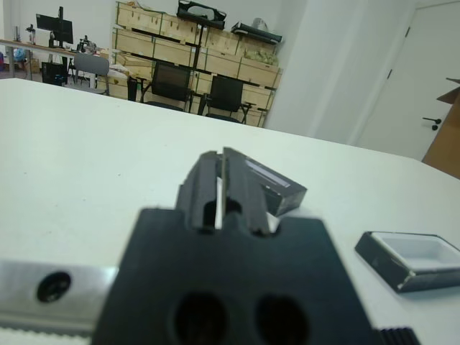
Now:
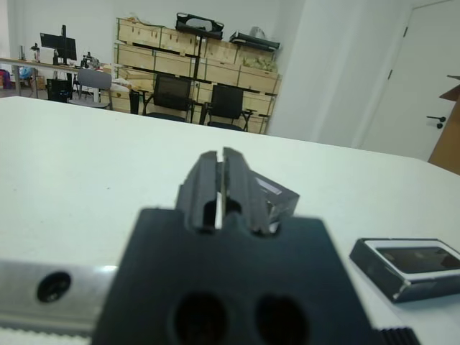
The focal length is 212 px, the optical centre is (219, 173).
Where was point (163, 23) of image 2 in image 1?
[164, 9]
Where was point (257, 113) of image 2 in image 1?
[256, 106]
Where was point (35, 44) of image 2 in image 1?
[31, 26]
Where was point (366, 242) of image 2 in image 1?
[372, 234]
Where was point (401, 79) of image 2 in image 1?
[400, 79]
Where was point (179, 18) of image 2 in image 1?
[181, 5]
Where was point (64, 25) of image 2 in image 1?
[61, 7]
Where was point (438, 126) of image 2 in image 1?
[433, 127]
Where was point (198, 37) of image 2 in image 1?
[199, 26]
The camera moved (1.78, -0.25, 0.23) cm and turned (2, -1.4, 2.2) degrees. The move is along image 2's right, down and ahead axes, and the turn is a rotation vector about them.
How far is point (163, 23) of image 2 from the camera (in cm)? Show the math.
Match in image 1: (164, 9)
Lens distortion: small
With the camera's turn undone = (164, 9) rotated by (-2, 1.4, -2.2) degrees = (165, 24)
Parallax in x = 165 - 163 = 2 px, too small to triangulate
Estimated depth ≈ 287.9 cm
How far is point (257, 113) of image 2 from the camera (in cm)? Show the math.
Match in image 1: (256, 106)
Lens distortion: small
With the camera's turn undone = (256, 106) rotated by (-2, 1.4, -2.2) degrees = (258, 112)
Parallax in x = 258 - 257 = 1 px, too small to triangulate
Estimated depth ≈ 299.1 cm
